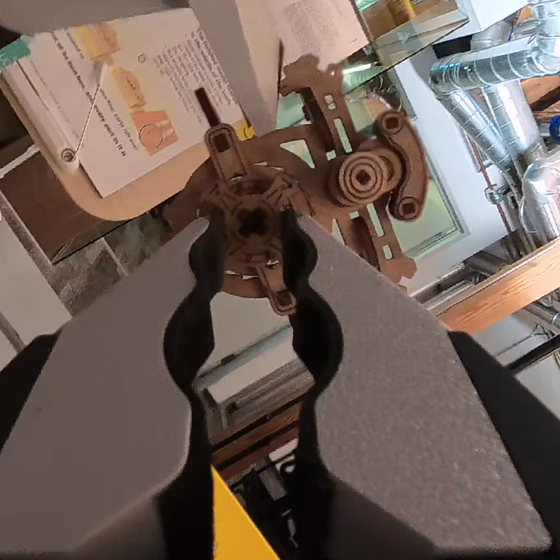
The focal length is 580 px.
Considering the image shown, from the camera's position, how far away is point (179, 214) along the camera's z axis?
0.520ft

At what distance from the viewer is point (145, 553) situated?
2.76 inches

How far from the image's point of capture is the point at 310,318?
0.338ft

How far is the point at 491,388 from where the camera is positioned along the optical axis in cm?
8.5

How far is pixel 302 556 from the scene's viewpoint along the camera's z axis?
2540 millimetres

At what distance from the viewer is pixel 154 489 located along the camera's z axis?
70 mm

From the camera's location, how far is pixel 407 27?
3790 millimetres

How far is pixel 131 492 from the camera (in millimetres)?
70

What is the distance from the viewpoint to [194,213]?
15.7 cm
